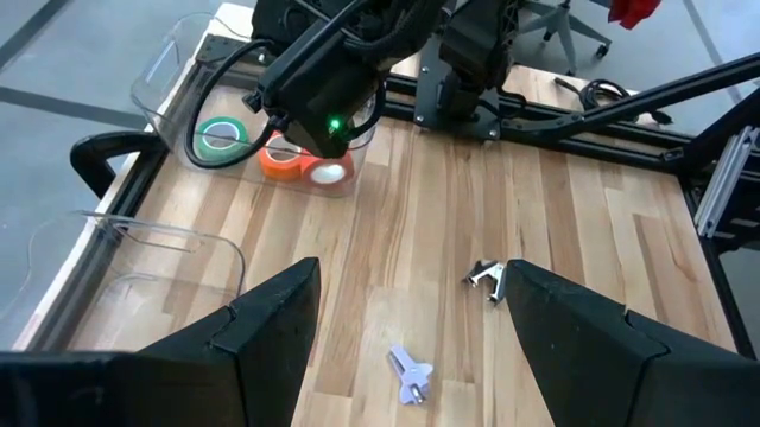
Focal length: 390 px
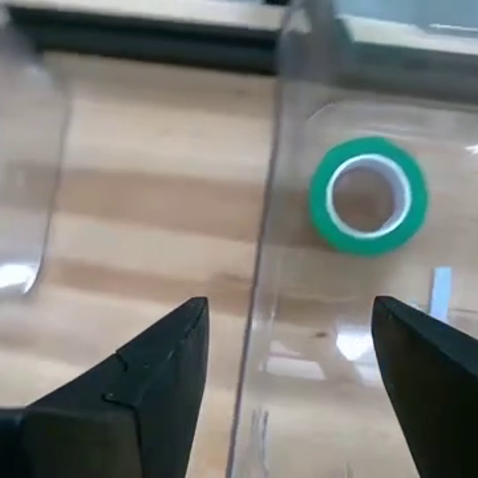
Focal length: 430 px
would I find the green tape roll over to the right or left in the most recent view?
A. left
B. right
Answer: B. right
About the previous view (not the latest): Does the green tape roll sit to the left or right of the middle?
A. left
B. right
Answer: A. left
